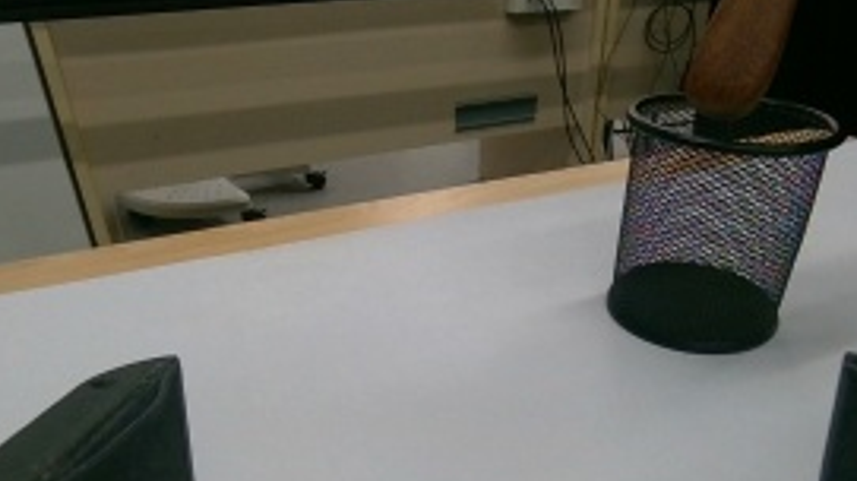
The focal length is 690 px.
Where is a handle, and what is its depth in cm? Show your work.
Position in the image: (744, 36)
Edges: (708, 21), (782, 48)
Size in the image = √((782 − 708)² + (48 − 21)²) = 79 px
True size ≈ 3.1 cm
Depth = focal length × true size / size in the image = 690 × 3.1 / 79 = 27.1 cm
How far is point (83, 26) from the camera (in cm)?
119.0
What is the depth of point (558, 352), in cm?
31.9
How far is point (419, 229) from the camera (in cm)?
44.0
